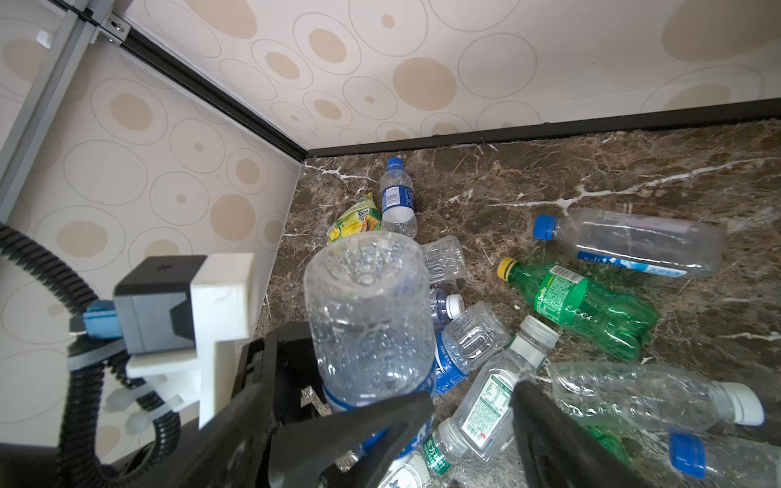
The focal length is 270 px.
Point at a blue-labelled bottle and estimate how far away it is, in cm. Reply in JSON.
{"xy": [473, 338], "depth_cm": 34.1}
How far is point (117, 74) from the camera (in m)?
0.48
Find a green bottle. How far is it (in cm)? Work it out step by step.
Pixel: (611, 317)
Edge pixels: (561, 326), (585, 278)
Size in the image = √((585 − 561)² + (326 − 278)²) = 54 px
True size ≈ 5.6 cm
Distance = focal length × true size ÷ size in the image = 270 × 5.6 ÷ 54 = 28.0 cm
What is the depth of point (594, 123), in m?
0.40
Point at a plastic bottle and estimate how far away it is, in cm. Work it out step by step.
Pixel: (673, 248)
Edge pixels: (625, 267), (631, 214)
Size in the image = √((631 − 625)² + (267 − 214)²) = 53 px
True size ≈ 5.5 cm
Distance = focal length × true size ÷ size in the image = 270 × 5.5 ÷ 53 = 28.0 cm
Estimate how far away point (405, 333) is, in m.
0.13
